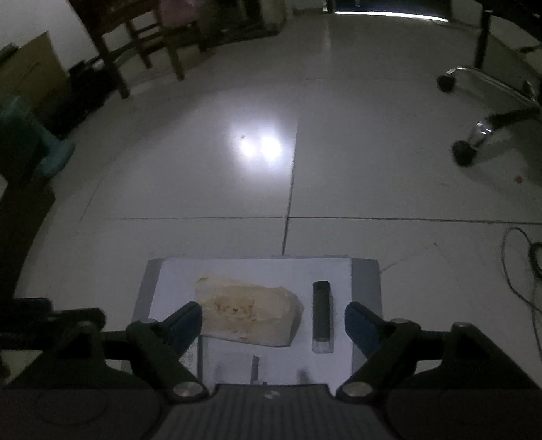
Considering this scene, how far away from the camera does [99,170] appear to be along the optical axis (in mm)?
806

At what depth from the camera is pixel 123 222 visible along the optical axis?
653 mm

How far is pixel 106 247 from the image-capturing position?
607 millimetres

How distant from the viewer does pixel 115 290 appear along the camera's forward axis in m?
0.53

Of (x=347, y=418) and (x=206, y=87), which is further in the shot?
(x=206, y=87)

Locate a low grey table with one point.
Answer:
(367, 284)

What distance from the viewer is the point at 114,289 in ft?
1.75

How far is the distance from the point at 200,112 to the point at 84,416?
101.6 cm

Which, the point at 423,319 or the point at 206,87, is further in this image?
the point at 206,87

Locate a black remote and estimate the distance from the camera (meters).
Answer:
(321, 311), 0.384 meters

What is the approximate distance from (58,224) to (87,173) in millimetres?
209

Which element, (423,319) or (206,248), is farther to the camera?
(206,248)

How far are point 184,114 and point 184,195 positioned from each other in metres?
0.42

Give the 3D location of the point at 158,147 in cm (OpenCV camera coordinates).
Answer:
(-35.3, -23.2, 83.5)

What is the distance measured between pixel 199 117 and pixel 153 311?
68.2 cm

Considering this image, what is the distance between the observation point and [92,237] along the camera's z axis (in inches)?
24.87

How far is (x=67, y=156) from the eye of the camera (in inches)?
36.38

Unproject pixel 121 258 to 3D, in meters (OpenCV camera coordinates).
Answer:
(-0.339, 0.081, 0.583)

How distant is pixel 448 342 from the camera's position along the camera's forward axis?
0.07 meters

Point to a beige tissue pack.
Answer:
(249, 313)
